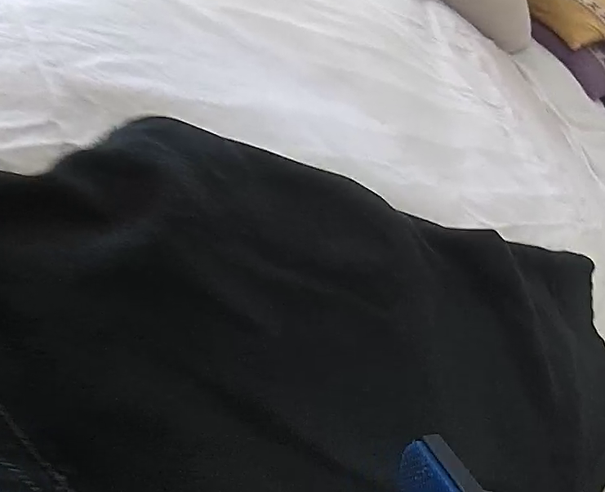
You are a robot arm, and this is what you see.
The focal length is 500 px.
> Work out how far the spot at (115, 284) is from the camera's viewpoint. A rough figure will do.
16 centimeters
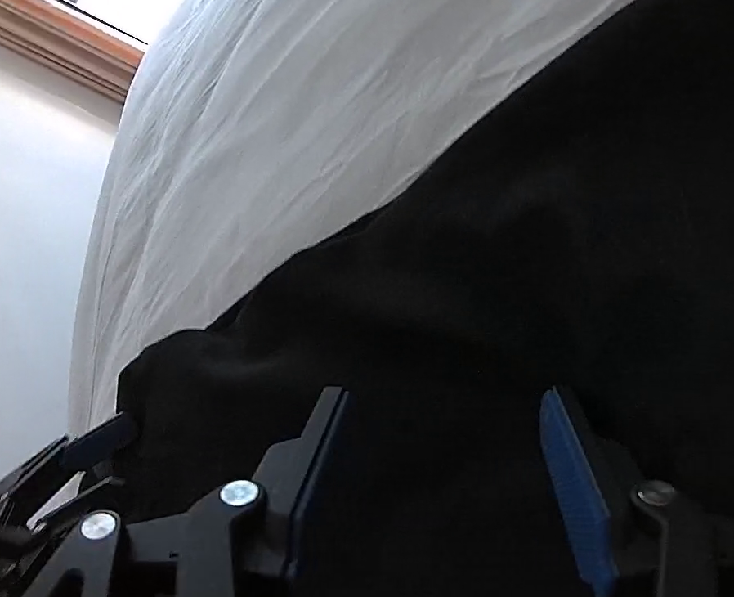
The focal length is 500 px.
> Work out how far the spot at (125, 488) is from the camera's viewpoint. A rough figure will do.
27 centimeters
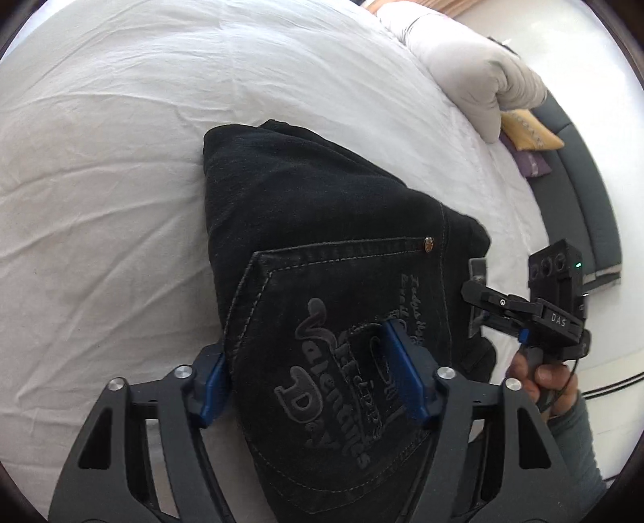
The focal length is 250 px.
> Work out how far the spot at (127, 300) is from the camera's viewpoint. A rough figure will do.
9 centimeters
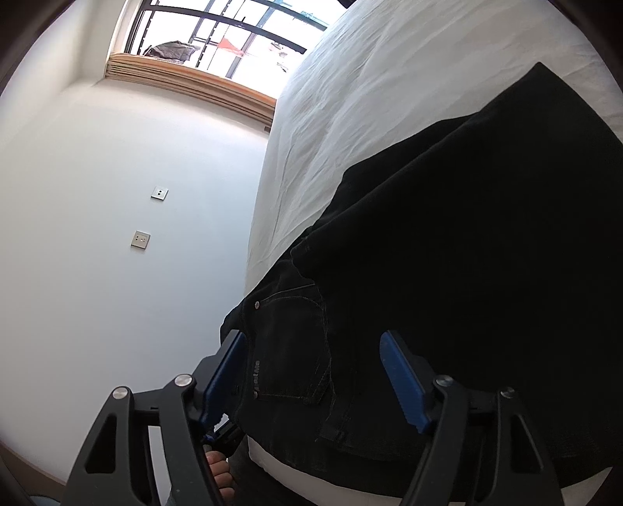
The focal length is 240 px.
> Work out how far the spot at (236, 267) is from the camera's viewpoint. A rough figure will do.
123 centimeters
